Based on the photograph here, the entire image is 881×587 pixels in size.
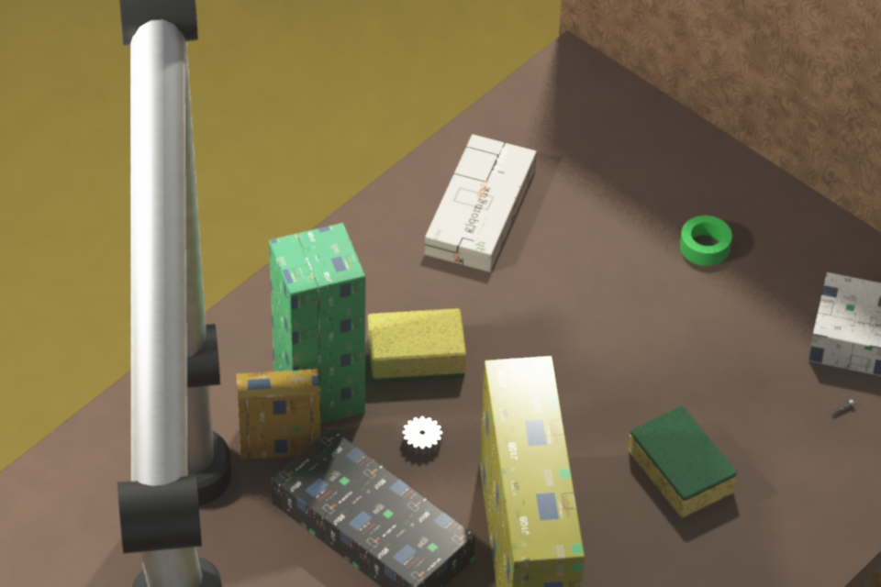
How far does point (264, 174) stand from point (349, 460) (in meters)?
1.249

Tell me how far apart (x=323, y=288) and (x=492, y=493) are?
24.2 cm

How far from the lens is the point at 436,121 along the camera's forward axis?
4.043 metres

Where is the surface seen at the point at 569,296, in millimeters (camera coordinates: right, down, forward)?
(128, 3, 2961)

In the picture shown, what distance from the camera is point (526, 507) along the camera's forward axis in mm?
2600

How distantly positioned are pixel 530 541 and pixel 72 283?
1401 millimetres

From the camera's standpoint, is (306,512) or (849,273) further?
(849,273)

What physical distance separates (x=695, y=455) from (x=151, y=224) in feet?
2.230

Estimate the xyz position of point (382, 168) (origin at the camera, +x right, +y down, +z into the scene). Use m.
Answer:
(-0.078, -0.167, 3.986)

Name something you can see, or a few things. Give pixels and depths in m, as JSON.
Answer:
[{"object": "sponge", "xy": [682, 461], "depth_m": 2.790}]

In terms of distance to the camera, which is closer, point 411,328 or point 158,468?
point 158,468

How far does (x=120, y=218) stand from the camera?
391.8 cm

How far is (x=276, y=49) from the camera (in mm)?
4125

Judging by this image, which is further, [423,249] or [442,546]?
[423,249]

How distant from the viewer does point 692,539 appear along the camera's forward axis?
2.773 m

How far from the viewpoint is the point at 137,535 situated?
2274 millimetres

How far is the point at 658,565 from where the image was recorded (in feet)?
9.033

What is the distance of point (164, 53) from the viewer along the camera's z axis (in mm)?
2387
